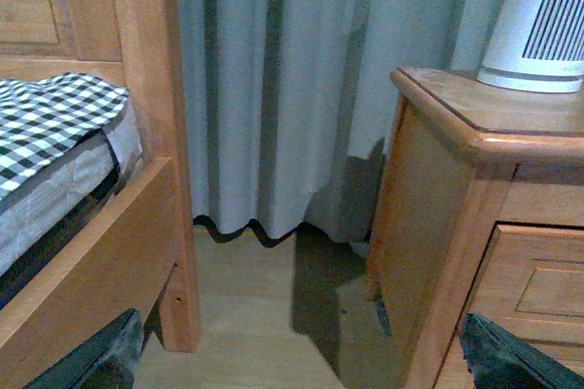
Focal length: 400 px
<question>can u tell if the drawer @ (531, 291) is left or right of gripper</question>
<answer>Measured against the claw, the drawer @ (531, 291) lies right.</answer>
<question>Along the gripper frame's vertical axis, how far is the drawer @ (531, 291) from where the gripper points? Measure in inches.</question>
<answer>For the arm to point straight at the drawer @ (531, 291), its up/down shift in the gripper's own frame is 7.3 inches down.</answer>
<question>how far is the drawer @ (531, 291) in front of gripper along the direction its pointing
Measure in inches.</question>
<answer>Along the gripper's pointing direction, the drawer @ (531, 291) lies ahead of the fingertips by 10.3 inches.</answer>
